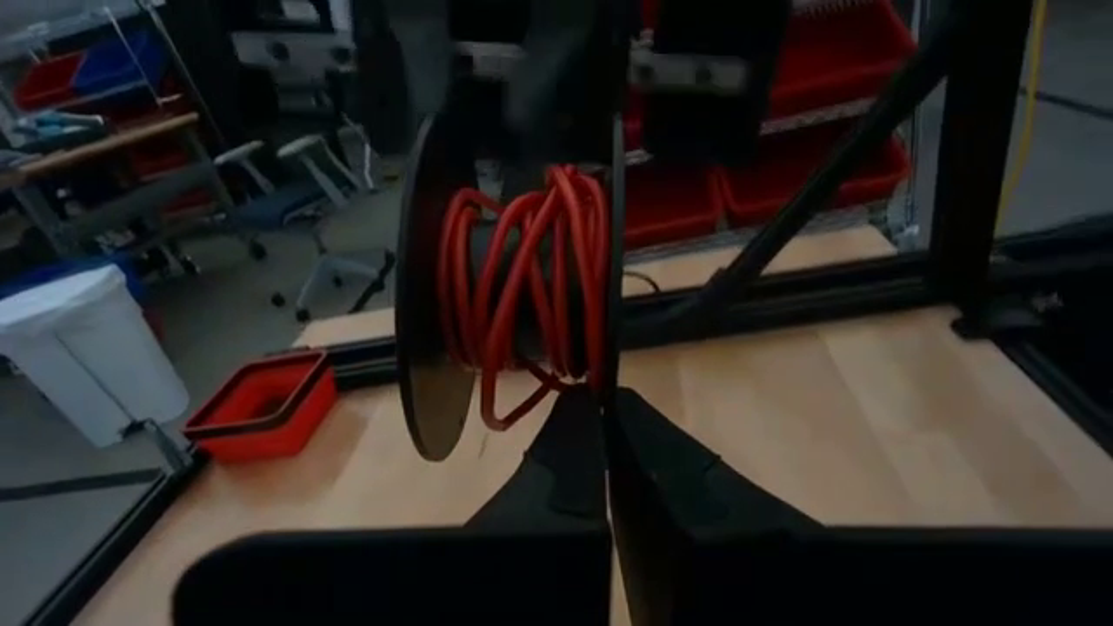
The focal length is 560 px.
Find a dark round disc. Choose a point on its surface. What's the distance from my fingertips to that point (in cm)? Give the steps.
Where the fingertips would meet: at (612, 416), depth ≈ 11.0 cm
Dark round disc: at (435, 381), depth ≈ 11.5 cm
Forward = object depth - fingertip depth = 11.5 - 11.0 = 0.5 cm
Right of the fingertips ≈ -3.6 cm
Down from the fingertips ≈ -0.6 cm
Distance = sqrt(forward^2 + right^2 + down^2) = sqrt(0.5^2 + (-3.6)^2 + (-0.6)^2) = 3.7 cm
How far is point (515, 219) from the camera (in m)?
0.112
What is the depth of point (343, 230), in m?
3.783
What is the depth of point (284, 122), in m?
0.201
